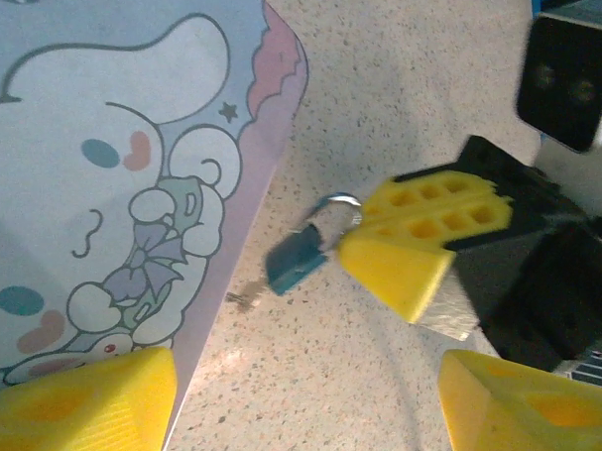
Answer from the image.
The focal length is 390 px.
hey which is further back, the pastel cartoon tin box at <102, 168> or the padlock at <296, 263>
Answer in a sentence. For the pastel cartoon tin box at <102, 168> versus the padlock at <296, 263>, the deeper object is the padlock.
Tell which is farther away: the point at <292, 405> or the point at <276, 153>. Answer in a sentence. Between the point at <292, 405> and the point at <276, 153>, the greater distance from the camera belongs to the point at <292, 405>.
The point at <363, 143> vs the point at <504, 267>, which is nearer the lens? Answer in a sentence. Between the point at <504, 267> and the point at <363, 143>, the nearer to the camera turns out to be the point at <504, 267>.
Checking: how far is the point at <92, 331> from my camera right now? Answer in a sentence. The point at <92, 331> appears at a camera distance of 0.085 m.
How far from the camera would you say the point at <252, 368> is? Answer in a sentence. The camera is separated from the point at <252, 368> by 0.208 m.
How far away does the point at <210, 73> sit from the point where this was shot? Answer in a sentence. The estimated depth of the point at <210, 73> from the camera is 0.104 m.
